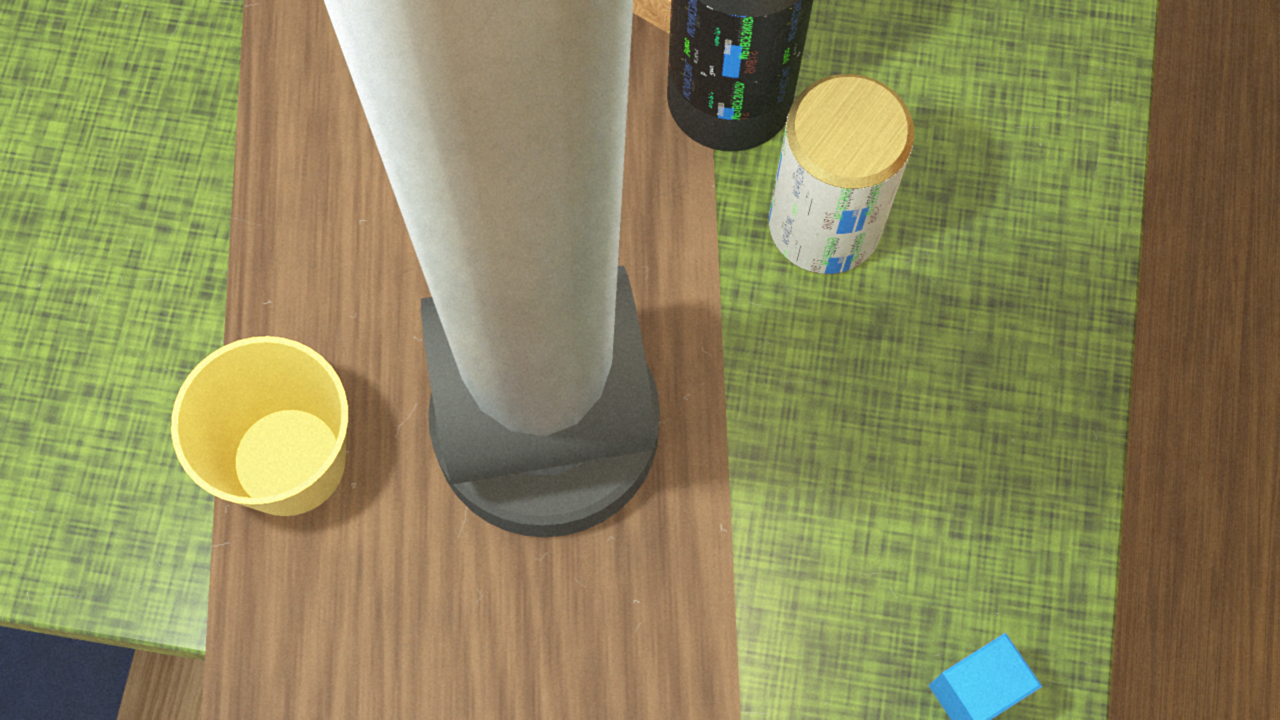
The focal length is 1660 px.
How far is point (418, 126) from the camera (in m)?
0.40
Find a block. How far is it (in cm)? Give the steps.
Pixel: (985, 682)
Endpoints: (945, 709), (1023, 659)
Size in pixels = √((1023 − 945)² + (709 − 659)²) = 93 px
Actual size ≈ 4.9 cm
Depth = focal length × actual size / size in pixels = 1660 × 4.9 / 93 = 87.5 cm
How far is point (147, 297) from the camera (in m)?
0.95
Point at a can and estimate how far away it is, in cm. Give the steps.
Pixel: (839, 172)
Endpoints: (781, 154), (895, 194)
Size in pixels = √((895 − 781)² + (194 − 154)²) = 121 px
Actual size ≈ 6.4 cm
Depth = focal length × actual size / size in pixels = 1660 × 6.4 / 121 = 87.8 cm
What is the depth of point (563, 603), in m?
0.89
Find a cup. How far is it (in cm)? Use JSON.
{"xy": [263, 426], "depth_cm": 91.8}
